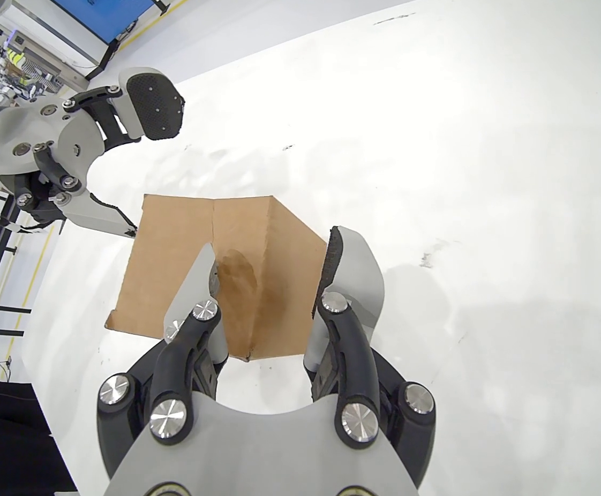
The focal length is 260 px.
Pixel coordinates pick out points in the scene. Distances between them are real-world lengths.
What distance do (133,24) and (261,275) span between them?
447.7 centimetres

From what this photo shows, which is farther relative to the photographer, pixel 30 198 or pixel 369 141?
pixel 369 141

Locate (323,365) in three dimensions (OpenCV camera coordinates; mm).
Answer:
(6, 36, 80)

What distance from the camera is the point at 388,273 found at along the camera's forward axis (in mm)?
171

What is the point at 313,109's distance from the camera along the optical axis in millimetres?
243

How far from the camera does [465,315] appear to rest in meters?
0.15

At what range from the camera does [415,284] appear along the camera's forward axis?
162mm

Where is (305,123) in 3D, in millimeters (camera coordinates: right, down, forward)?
(2, -118, 243)

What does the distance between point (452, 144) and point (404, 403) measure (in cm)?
16.8

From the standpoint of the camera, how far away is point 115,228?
0.14 metres

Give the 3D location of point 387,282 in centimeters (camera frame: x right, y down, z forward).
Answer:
(5.4, 2.2, 17.0)

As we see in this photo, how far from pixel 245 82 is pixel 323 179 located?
20.1 centimetres

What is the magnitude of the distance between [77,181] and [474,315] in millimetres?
240

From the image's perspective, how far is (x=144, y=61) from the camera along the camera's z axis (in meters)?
2.31

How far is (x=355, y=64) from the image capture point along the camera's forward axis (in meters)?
0.23

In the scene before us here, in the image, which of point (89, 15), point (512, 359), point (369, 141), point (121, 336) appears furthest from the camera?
point (89, 15)

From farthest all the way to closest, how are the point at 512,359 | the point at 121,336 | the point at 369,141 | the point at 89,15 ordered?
the point at 89,15 → the point at 121,336 → the point at 369,141 → the point at 512,359

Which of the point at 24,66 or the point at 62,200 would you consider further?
the point at 24,66

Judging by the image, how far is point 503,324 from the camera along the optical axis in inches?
5.37

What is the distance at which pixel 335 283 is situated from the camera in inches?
3.60

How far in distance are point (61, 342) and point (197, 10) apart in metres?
2.86

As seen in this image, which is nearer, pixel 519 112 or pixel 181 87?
pixel 519 112

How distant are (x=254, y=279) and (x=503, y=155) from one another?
0.543 ft
